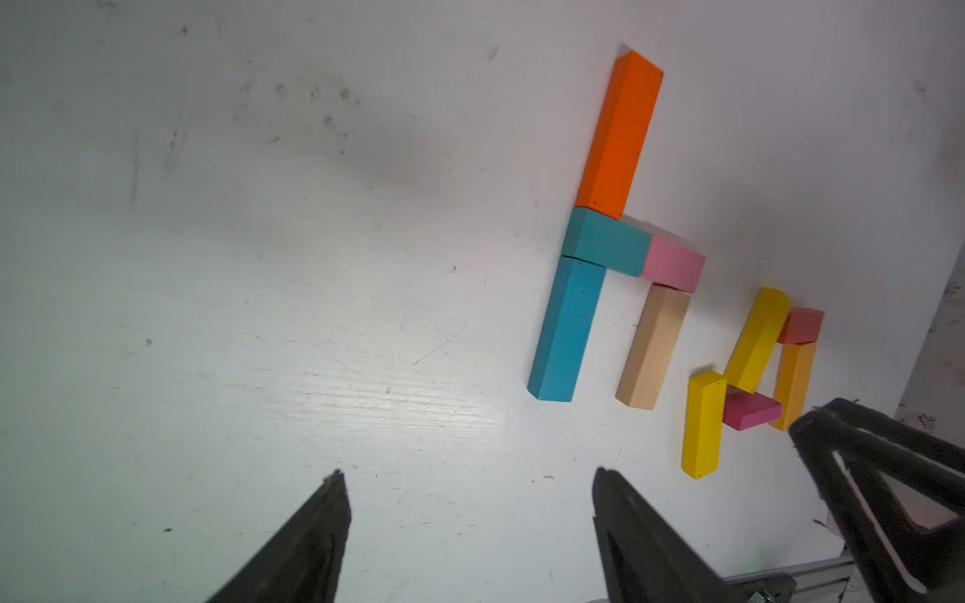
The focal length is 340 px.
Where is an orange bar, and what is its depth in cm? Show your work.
Position in the image: (635, 80)
Edge pixels: (597, 127), (644, 140)
Size in the image = sqrt((644 - 597)^2 + (140 - 127)^2) = 49 px
Actual size: about 3.1 cm
Depth = focal length * actual size / size in the image = 340 * 3.1 / 49 = 21.5 cm
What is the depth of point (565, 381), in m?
0.228
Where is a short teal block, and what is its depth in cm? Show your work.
Position in the image: (574, 296)
Edge pixels: (546, 400), (583, 261)
Size in the image = sqrt((583 - 546)^2 + (400 - 261)^2) = 144 px
Actual size: about 8.9 cm
Depth = focal length * actual size / size in the image = 340 * 8.9 / 144 = 21.0 cm
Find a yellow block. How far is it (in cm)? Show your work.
Position in the image: (772, 306)
Edge pixels: (737, 387), (779, 291)
Size in the image = sqrt((779 - 737)^2 + (387 - 291)^2) = 105 px
Actual size: about 8.8 cm
Depth = focal length * actual size / size in the image = 340 * 8.8 / 105 = 28.5 cm
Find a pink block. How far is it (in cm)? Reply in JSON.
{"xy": [675, 265], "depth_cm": 24.5}
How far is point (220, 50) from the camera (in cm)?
14.1
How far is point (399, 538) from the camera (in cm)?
21.8
